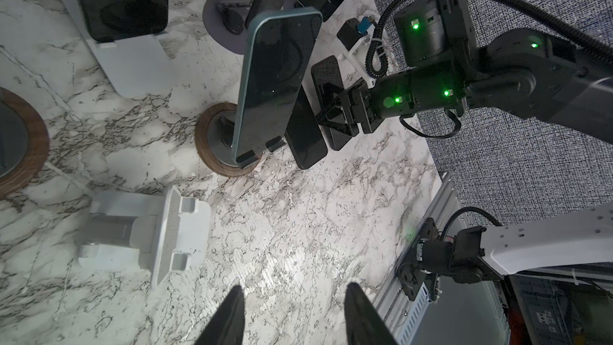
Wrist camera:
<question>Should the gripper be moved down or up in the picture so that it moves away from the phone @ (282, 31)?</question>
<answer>Down.</answer>
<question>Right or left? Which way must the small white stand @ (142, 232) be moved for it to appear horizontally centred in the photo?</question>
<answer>Right.</answer>
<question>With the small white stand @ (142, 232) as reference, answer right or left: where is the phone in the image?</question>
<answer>Right.</answer>
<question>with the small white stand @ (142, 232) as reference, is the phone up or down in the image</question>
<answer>Up.</answer>
